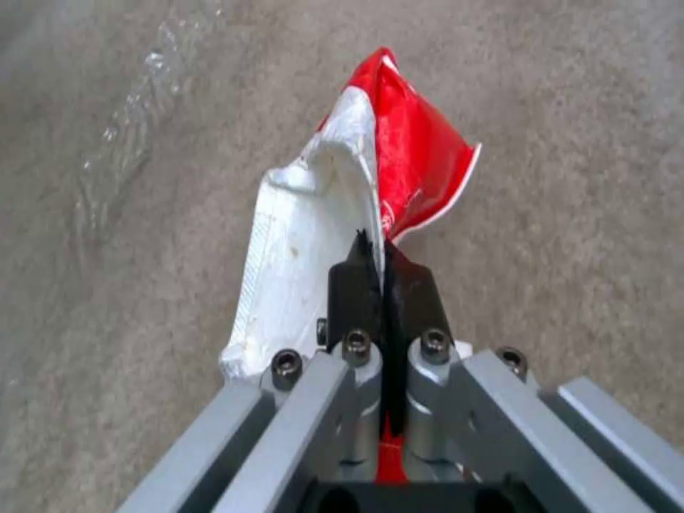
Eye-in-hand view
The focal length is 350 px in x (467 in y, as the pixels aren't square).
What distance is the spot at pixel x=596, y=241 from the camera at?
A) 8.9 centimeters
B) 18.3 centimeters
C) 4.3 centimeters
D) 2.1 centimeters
B
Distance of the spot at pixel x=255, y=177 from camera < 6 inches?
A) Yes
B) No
B
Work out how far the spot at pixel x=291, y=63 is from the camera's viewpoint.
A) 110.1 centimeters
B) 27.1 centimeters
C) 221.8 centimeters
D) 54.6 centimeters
B
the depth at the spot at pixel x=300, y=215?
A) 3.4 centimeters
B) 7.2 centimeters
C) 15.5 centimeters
C
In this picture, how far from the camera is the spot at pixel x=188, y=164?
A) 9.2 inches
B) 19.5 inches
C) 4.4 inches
A
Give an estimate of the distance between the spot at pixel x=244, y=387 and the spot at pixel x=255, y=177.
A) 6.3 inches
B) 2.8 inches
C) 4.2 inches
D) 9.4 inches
A
